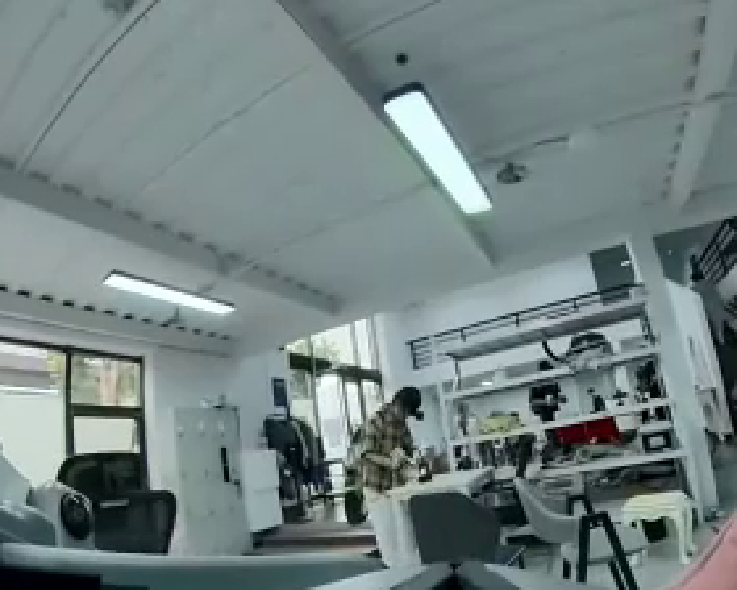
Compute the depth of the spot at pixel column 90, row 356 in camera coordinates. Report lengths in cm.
414.4 centimetres.
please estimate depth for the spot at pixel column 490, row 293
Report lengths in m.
4.381 metres.
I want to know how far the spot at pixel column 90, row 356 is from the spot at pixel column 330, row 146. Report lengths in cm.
363.8 centimetres.
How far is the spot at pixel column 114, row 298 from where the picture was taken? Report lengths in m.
3.926 metres.
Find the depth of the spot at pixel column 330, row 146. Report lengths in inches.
96.2 inches.
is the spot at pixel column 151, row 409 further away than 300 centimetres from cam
Yes.
